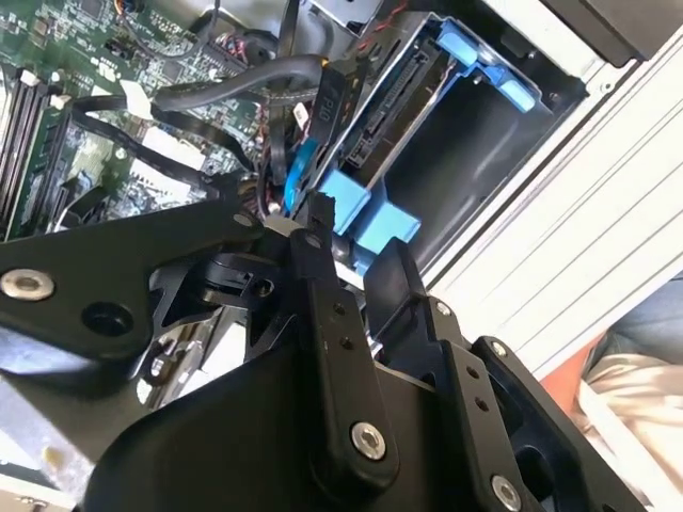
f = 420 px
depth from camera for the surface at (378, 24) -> 21.3cm.
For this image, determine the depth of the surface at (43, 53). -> 28.6cm.
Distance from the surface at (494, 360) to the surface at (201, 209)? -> 8.4cm.
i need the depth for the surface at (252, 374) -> 7.4cm.
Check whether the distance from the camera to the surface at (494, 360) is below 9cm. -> No.
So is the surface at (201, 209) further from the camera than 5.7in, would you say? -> No.
